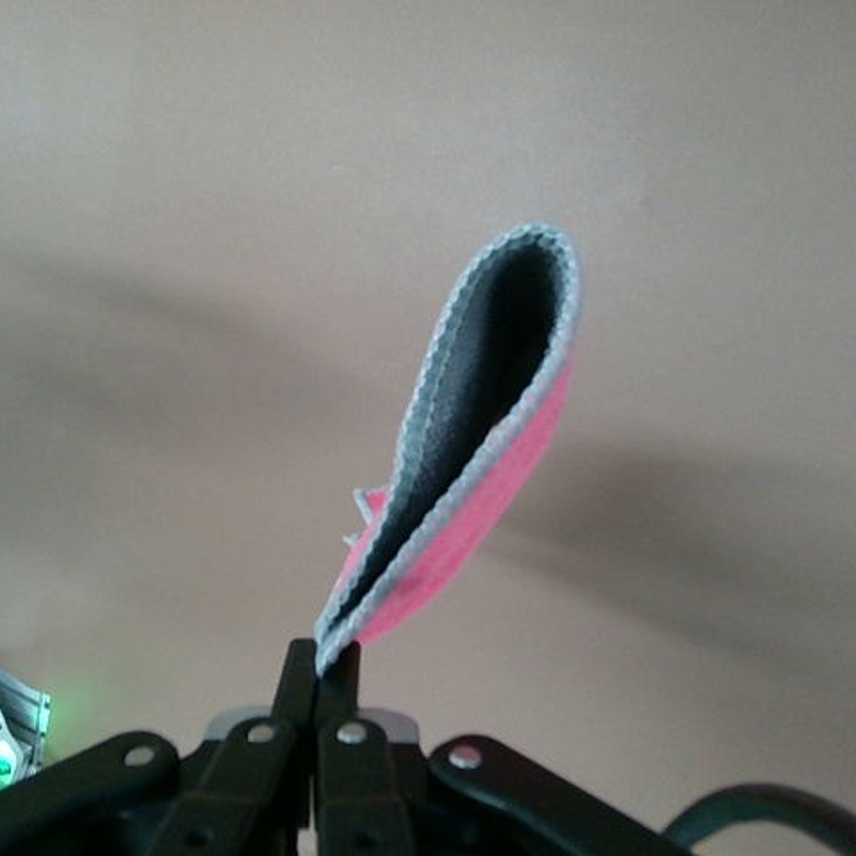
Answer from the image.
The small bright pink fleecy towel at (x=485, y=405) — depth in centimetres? roughly 17.3 centimeters
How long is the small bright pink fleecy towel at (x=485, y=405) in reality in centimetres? roughly 10.4 centimeters
